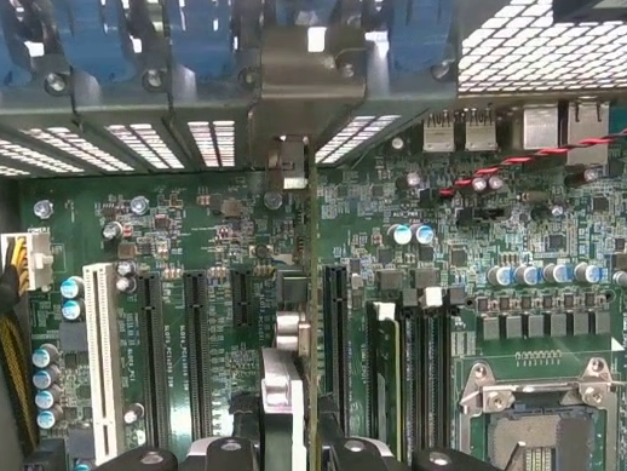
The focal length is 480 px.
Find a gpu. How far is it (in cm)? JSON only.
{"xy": [282, 421], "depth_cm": 12.7}
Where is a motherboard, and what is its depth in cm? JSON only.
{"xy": [207, 229], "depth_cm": 21.0}
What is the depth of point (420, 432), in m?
0.22
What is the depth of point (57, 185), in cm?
20.7
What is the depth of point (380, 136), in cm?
14.6
